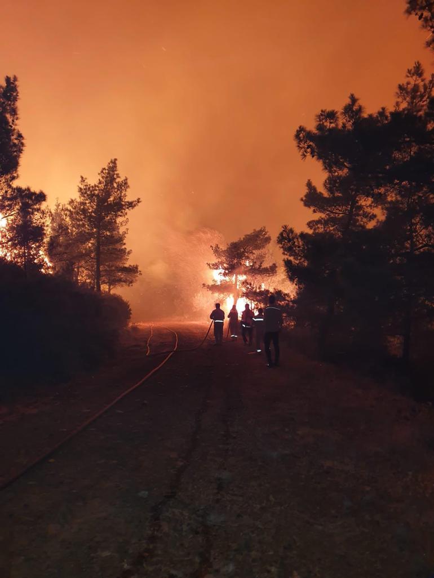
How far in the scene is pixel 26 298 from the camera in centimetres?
1228

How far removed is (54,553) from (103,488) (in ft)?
3.96

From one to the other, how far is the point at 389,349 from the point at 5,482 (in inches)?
626

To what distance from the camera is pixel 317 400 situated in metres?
8.93

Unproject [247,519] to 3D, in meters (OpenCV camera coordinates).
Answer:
(0.30, 2.24, 3.85)

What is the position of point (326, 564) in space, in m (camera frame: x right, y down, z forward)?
(0.89, 2.23, 3.21)

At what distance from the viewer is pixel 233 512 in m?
3.98

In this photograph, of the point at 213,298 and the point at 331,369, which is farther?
the point at 213,298

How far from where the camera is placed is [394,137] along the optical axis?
9641mm

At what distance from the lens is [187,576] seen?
3006 mm

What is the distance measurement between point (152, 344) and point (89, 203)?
51.9ft

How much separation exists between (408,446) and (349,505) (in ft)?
7.58

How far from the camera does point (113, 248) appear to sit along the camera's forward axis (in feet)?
112

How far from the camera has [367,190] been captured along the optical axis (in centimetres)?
1257

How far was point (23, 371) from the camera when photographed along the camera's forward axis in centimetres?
1052

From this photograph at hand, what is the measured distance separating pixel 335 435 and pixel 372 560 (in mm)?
3346

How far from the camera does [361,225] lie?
17203 mm

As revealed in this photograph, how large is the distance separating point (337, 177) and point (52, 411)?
45.6 ft

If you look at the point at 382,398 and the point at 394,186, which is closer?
the point at 382,398

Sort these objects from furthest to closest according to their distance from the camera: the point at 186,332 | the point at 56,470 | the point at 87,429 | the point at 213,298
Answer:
the point at 213,298 → the point at 186,332 → the point at 87,429 → the point at 56,470

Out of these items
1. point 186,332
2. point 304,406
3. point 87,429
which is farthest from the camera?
point 186,332

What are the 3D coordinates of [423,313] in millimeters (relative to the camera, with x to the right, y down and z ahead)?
(7886, 936, 15156)
